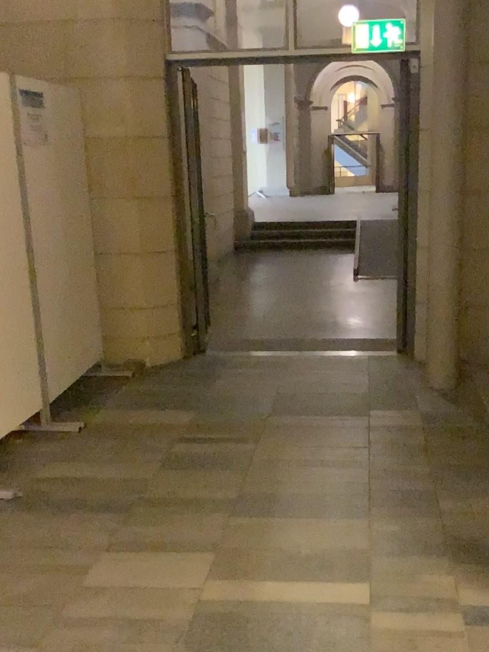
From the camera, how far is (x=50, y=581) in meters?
3.23

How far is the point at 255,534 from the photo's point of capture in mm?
3573

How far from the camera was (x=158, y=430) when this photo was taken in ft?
16.1

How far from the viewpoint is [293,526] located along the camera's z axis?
3637 millimetres

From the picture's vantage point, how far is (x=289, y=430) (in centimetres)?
486

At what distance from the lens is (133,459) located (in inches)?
177

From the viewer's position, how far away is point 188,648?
274 centimetres

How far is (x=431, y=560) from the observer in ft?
10.8

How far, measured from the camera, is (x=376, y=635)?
2769 millimetres
